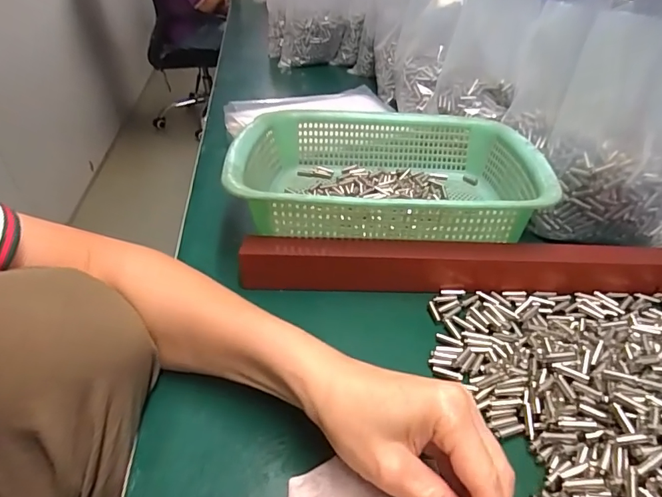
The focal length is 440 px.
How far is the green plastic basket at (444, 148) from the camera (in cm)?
46.5
